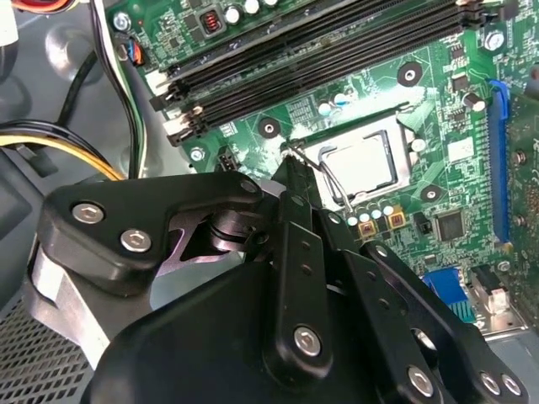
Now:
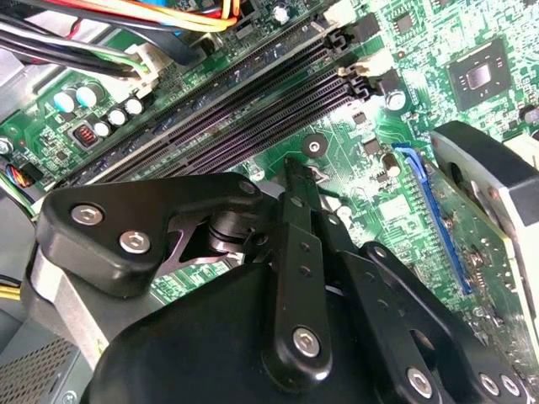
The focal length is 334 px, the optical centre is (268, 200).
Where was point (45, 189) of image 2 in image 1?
[147, 78]
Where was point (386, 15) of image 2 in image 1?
out of view
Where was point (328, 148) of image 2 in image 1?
[420, 79]
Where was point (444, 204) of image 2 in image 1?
[521, 139]
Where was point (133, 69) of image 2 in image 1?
out of view
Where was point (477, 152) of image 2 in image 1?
out of view
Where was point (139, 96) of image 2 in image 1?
out of view
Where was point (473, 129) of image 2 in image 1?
out of view
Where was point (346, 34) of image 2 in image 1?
out of view
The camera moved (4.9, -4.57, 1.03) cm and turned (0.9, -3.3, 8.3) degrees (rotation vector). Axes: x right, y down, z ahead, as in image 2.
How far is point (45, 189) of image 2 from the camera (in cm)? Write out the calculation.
In image 1: (147, 78)
Lens distortion: small
With the camera's turn undone = (147, 78) rotated by (-0.9, 3.3, -8.3) degrees = (153, 103)
Disparity in x = 153 - 45 = 108 px
Pixels from centre = 153 - 268 = -115 px
Depth = (focal length * move right - pixels from centre * move ahead) / disparity = (334 * 4.9 - (-115) * 1.03) / 108 = (1636.6 - (-118.45)) / 108 = 1755.05 / 108 = 16.3 cm
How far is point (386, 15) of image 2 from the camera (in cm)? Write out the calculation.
In image 1: out of view, so can't triangulate
Depth: about 12.3 cm
